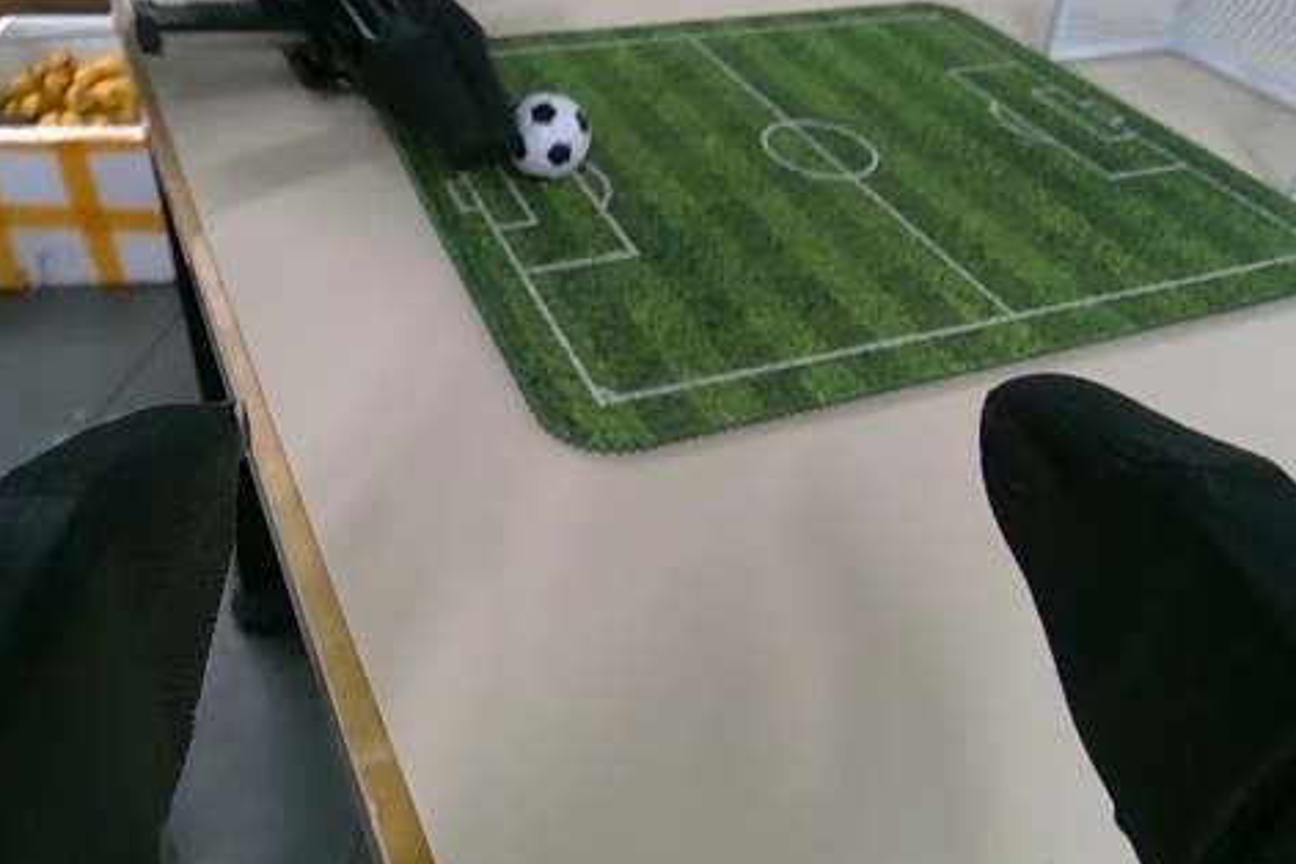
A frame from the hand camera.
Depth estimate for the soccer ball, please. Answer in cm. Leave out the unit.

28.1

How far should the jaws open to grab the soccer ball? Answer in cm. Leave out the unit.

1.9

